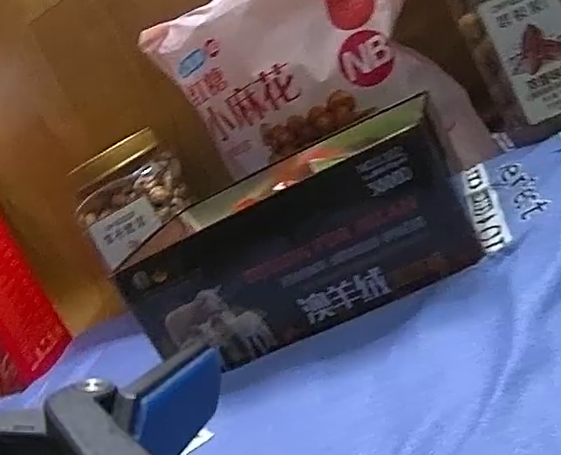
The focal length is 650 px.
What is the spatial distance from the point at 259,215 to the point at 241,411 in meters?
0.10

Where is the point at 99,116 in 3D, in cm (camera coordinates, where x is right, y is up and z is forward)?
(-17.5, 10.3, 59.8)

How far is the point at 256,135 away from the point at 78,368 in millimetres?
253

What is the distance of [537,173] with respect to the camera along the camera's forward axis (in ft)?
1.25

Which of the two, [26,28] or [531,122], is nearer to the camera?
[531,122]

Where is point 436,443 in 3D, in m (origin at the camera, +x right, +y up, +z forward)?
(0.052, -0.076, 0.213)

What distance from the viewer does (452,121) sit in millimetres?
466

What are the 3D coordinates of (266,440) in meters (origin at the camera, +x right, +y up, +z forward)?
(-0.008, -0.094, 0.278)

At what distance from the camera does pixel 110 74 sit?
580 millimetres

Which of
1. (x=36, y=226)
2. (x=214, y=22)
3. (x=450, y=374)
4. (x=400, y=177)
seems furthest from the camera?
(x=36, y=226)

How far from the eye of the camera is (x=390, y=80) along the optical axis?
0.45m

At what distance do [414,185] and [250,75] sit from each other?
0.23 m

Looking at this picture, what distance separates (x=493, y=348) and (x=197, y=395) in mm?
154

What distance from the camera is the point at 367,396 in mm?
266

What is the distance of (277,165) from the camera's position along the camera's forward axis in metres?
0.46

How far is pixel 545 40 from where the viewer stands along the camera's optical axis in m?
0.41

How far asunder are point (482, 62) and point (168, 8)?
0.28m

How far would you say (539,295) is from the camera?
247mm

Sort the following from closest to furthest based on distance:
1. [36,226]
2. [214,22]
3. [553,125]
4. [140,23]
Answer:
[553,125] < [214,22] < [140,23] < [36,226]

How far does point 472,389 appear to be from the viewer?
0.23 metres

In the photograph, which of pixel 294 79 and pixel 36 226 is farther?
pixel 36 226

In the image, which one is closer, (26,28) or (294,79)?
(294,79)

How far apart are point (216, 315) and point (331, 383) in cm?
8.6
